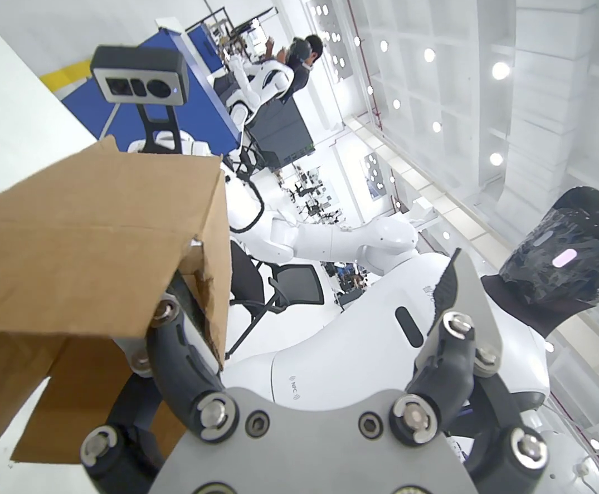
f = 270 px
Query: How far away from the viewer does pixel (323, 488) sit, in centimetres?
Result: 4.9 cm or so.
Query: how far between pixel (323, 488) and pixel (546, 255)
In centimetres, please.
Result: Roughly 53.6 cm in a straight line.
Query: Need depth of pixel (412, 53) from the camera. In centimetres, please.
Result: Roughly 466.2 cm.
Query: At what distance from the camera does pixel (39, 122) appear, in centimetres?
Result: Around 48.8 cm.
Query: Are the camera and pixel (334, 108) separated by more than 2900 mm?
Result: yes
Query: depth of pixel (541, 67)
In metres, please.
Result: About 2.692 m.
